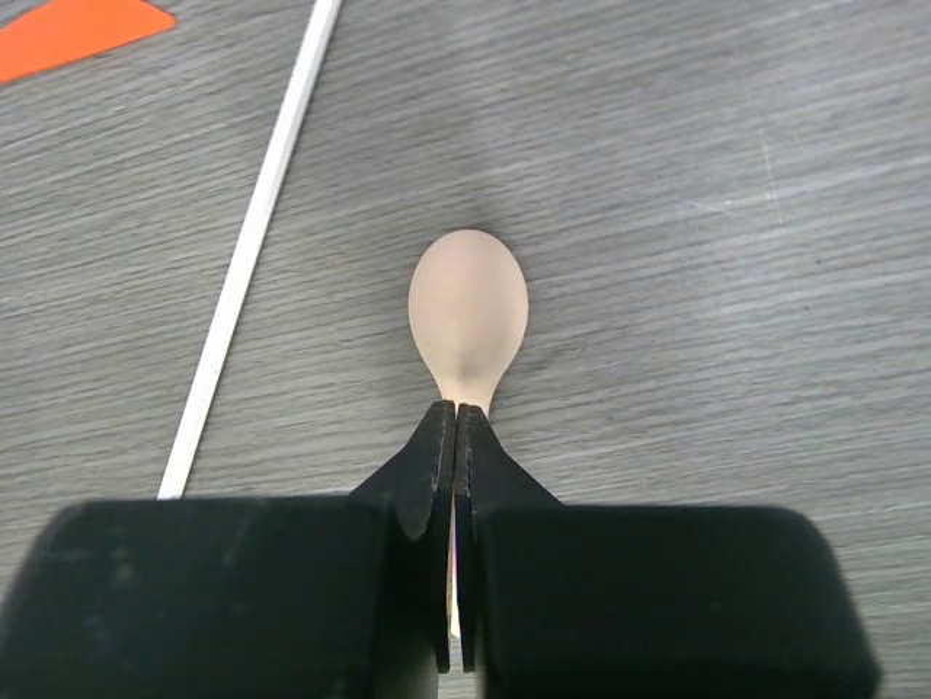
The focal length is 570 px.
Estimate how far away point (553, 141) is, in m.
0.146
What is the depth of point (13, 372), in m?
0.190
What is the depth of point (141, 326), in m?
0.179
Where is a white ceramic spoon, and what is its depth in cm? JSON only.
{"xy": [467, 299], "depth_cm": 15.3}
